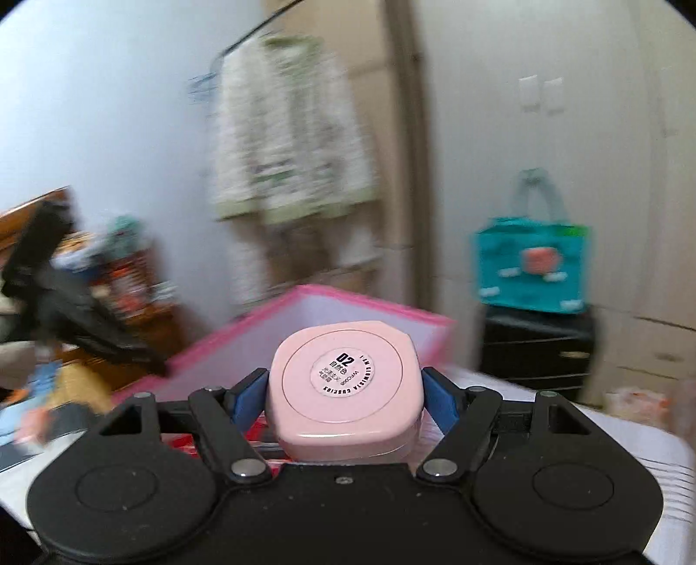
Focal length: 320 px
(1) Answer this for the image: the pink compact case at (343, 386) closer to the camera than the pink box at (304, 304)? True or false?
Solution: true
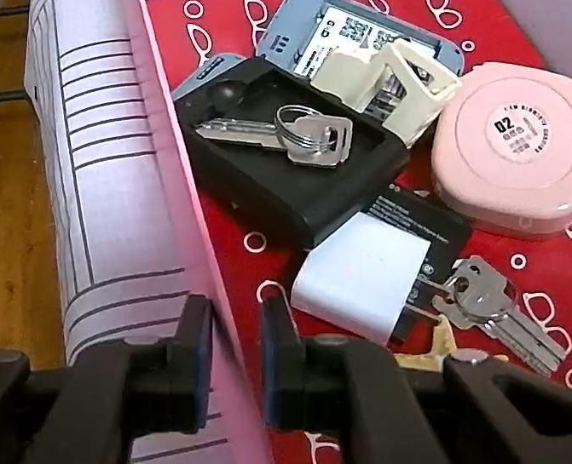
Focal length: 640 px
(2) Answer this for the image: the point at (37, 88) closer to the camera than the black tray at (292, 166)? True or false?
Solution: false
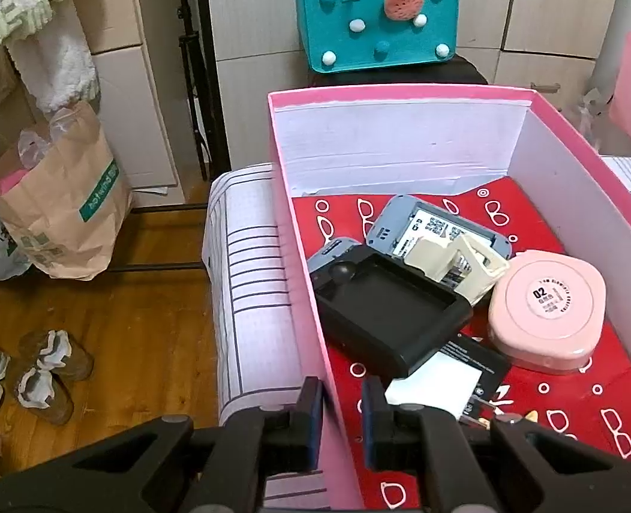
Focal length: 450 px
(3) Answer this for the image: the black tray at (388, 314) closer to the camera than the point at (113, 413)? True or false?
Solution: true
